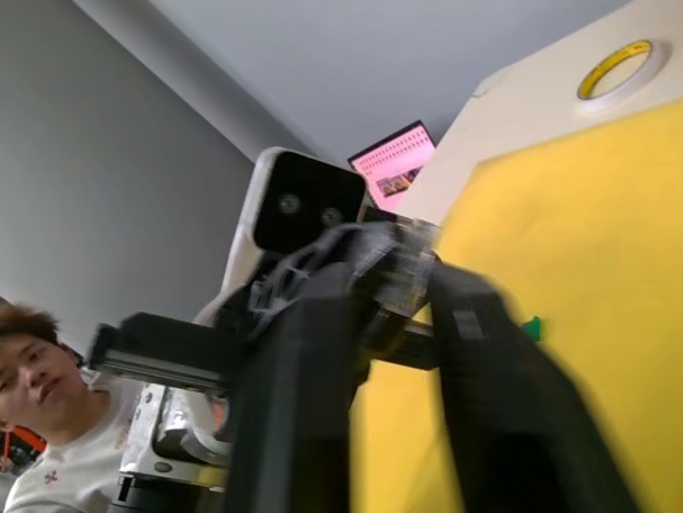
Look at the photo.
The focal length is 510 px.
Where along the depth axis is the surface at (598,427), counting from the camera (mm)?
67 millimetres
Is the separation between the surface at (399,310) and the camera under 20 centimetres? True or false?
True
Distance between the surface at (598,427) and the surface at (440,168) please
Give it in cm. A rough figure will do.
76 centimetres
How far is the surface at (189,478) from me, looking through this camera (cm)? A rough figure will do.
26 centimetres
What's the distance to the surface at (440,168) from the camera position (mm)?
804 millimetres
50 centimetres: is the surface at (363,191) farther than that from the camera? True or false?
False
